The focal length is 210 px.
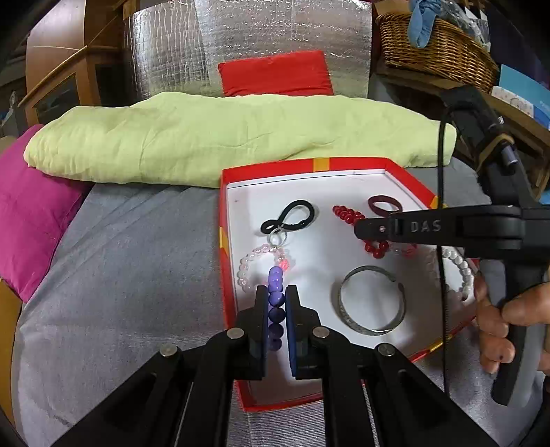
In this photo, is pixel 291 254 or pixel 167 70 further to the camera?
pixel 167 70

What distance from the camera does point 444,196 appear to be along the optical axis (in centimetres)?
28.7

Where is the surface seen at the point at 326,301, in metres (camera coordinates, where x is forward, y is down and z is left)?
(0.159, 0.062, -0.041)

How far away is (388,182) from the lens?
0.296 metres

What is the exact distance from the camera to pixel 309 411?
98mm

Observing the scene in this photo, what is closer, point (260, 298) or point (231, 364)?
point (231, 364)

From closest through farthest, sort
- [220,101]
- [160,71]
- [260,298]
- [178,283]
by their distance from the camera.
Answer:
[260,298]
[178,283]
[220,101]
[160,71]

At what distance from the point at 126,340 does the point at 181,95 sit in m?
0.584

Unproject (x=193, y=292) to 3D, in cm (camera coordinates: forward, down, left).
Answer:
(17.3, 6.1, 7.3)

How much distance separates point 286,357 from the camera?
0.420 ft

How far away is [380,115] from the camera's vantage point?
0.359 meters

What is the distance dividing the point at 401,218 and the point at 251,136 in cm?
23.9

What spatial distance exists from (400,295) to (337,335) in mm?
116

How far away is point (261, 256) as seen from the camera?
19.6 centimetres

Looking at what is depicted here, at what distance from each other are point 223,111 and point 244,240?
8.48 inches

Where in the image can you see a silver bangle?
(372, 299)

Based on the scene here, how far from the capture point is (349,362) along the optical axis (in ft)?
0.196

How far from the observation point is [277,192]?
0.272 meters
